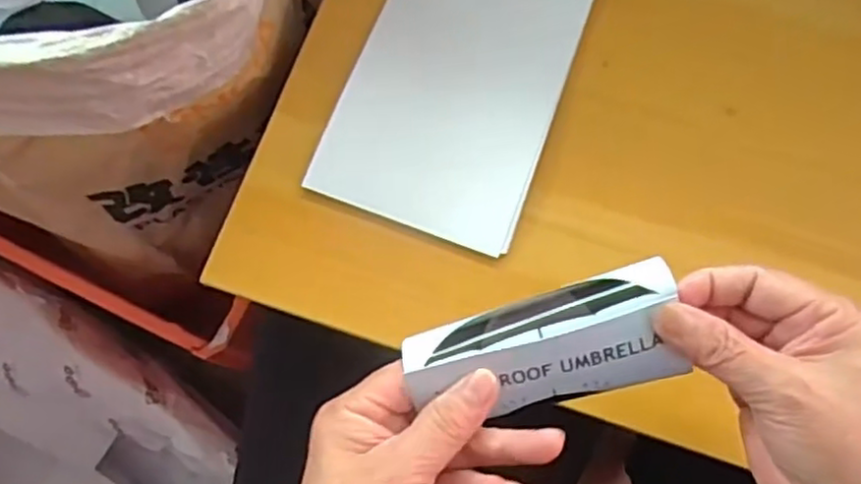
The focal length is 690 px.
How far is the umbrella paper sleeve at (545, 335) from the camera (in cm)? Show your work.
Endpoints: (402, 362), (677, 298)
True size ≈ 12.1 cm
Size in pixels = √((677 − 402)² + (362 − 298)²) = 282 px
Depth = focal length × true size / size in pixels = 690 × 12.1 / 282 = 29.6 cm
